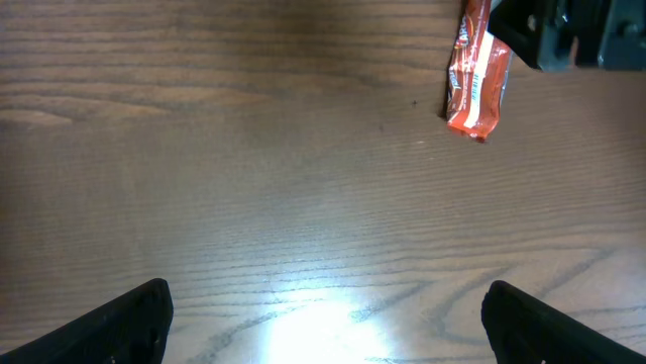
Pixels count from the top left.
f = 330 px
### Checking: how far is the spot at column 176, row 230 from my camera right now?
27.3 centimeters

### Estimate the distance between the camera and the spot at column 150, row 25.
26.7 centimeters

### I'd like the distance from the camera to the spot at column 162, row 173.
27.0 centimeters

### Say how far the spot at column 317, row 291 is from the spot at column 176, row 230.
13.1 centimeters

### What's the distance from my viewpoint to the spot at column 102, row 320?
7.0 centimeters

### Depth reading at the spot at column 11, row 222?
25.7 centimeters

